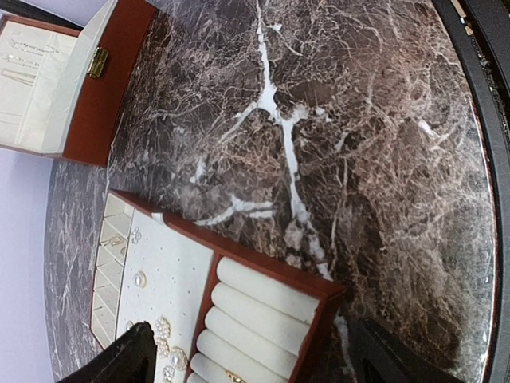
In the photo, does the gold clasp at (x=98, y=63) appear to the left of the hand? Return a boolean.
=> true
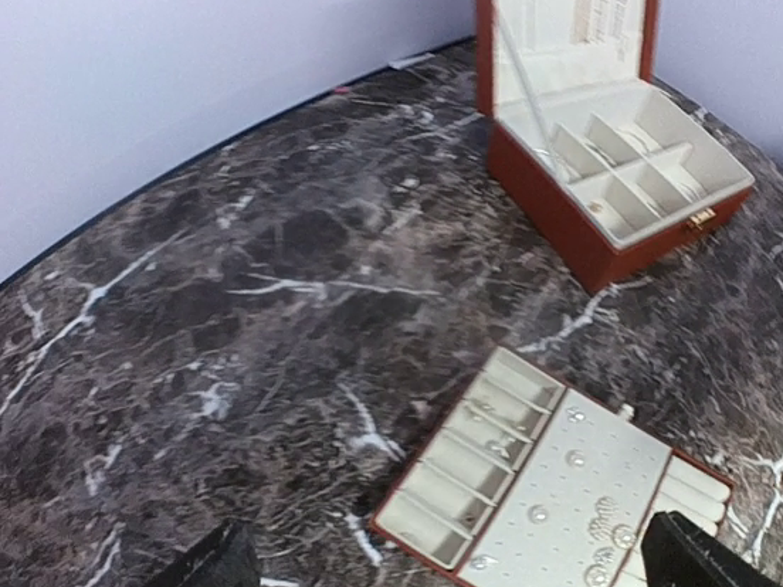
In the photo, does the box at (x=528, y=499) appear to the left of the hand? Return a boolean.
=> false
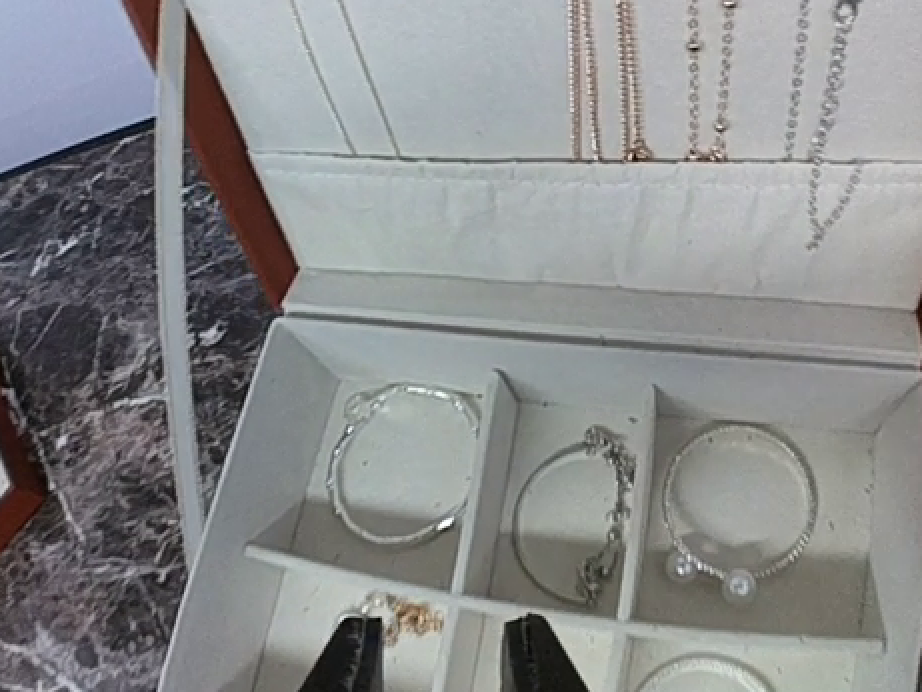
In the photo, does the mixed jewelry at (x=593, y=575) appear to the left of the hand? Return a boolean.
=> false
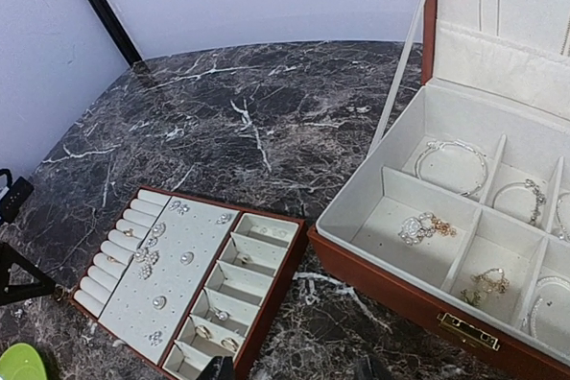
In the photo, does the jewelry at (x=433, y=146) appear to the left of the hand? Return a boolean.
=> false
